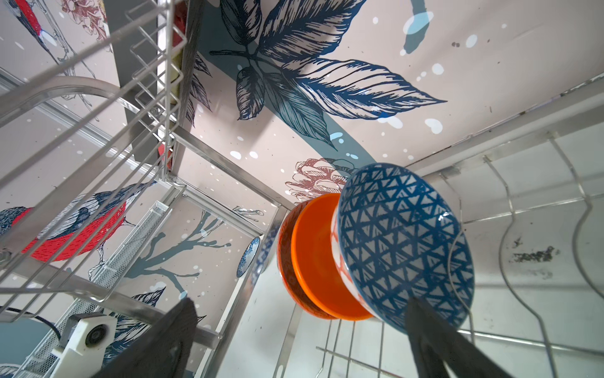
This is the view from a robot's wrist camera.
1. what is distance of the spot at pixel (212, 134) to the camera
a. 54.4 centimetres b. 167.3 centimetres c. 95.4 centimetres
a
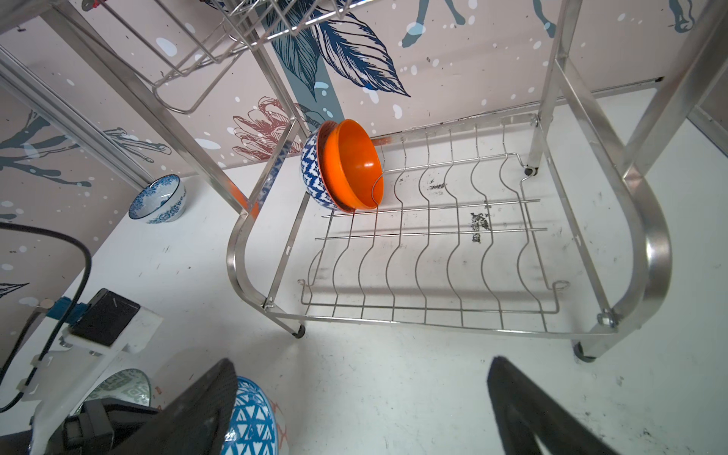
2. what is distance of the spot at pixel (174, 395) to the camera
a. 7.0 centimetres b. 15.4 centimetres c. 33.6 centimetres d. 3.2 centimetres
c
